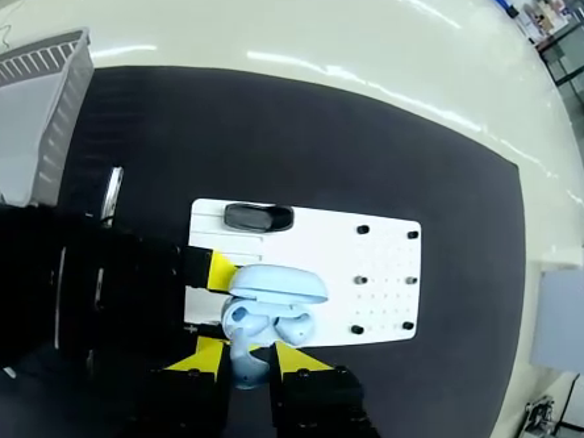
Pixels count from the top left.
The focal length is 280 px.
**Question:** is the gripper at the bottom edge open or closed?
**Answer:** partly open, with a pale blue piece between its fingers

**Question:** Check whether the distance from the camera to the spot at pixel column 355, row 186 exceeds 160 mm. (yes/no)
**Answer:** Yes.

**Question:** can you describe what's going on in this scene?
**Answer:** robot grippers with yellow fingertips are working around an open pale blue earbud case over a white board. the board has some black pegs and a dark oblong object on it, and it sits on a black mat. there's a pale plastic basket off to the left and some clutter in the background.

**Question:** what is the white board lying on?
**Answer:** a black mat

